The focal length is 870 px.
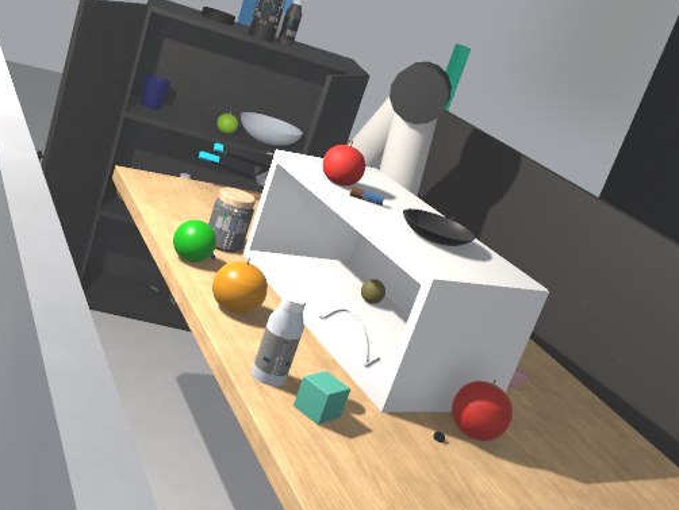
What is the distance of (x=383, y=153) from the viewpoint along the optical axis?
1665 mm

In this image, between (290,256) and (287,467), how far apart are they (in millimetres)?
601

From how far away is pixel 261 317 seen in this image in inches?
49.58

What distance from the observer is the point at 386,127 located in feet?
5.297

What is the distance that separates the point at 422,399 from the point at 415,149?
576 mm

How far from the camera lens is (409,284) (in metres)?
1.412

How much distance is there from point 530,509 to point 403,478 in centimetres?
15.7

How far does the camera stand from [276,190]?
4.668 ft

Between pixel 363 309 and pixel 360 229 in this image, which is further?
pixel 363 309

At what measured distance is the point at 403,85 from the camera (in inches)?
59.97

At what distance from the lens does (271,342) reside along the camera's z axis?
41.89 inches

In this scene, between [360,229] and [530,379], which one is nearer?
[360,229]

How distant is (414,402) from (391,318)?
10.16 inches

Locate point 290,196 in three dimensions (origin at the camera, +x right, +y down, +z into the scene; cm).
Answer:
(-8.2, -9.6, 144.1)

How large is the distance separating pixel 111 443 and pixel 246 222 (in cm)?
121.2

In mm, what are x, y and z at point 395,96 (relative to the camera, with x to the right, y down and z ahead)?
(99, -279, 1531)

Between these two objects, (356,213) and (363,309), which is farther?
(363,309)

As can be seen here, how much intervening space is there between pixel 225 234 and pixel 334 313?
247 millimetres

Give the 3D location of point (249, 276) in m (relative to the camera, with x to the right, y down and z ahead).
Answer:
(-0.125, 0.030, 1.209)

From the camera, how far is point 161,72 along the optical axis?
2.688m

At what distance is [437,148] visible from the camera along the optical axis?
1925 mm
